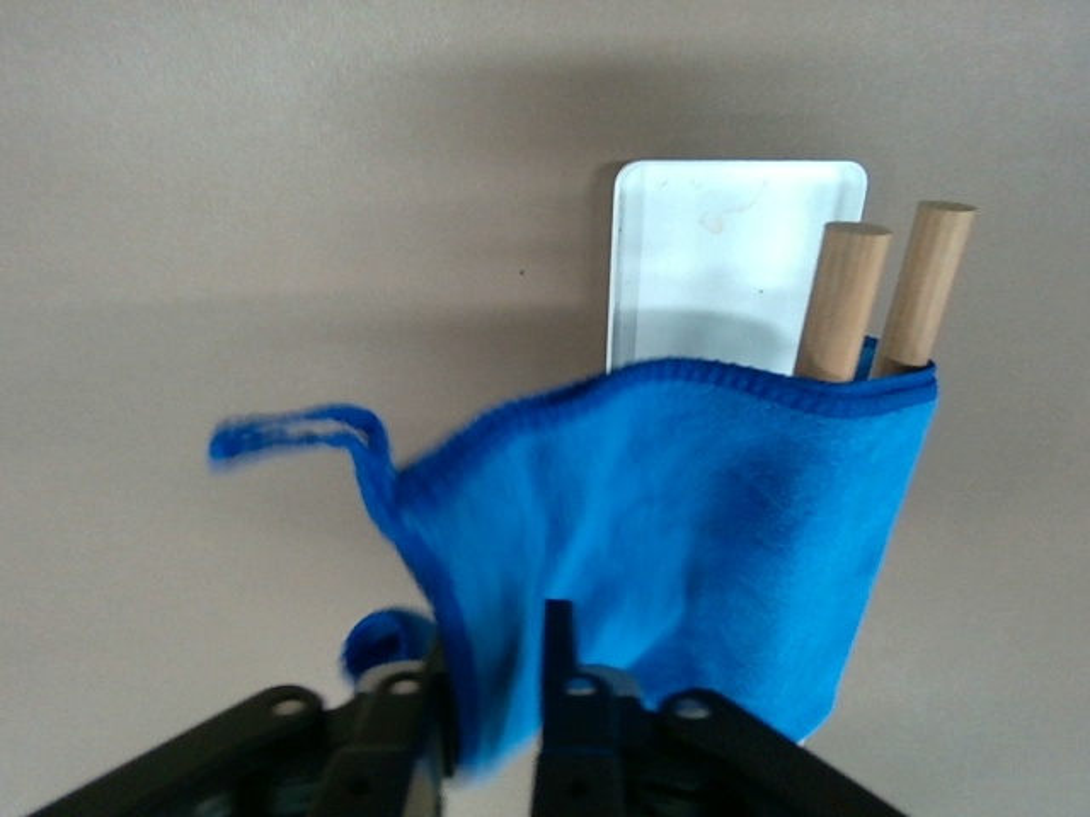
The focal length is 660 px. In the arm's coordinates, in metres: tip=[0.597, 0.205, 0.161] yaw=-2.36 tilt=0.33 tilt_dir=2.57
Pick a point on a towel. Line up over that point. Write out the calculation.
Towel: at (709, 502)
Going straight down, the gripper lands at: (508, 665)
Error right in the image ≈ 0.059 m
Error up in the image ≈ 0.021 m
Image right, in the arm's axes = (cos(yaw), sin(yaw)) = (cos(-2.36), sin(-2.36)) = (-0.710, -0.704)
Image up, in the arm's axes = (-sin(yaw), cos(yaw)) = (0.704, -0.710)
Move = error right · image right + error up · image up = 0.059 · (-0.710, -0.704) + 0.021 · (0.704, -0.710) = (-0.027, -0.056) m
New position = tip + move = (0.597, 0.205) + (-0.027, -0.056) = (0.570, 0.149) m
Length of the move = √((-0.027)² + (-0.056)²) = 0.062 m
Lined up before the move (within 0.02 m)? 0.062 ≥ 0.02, so no
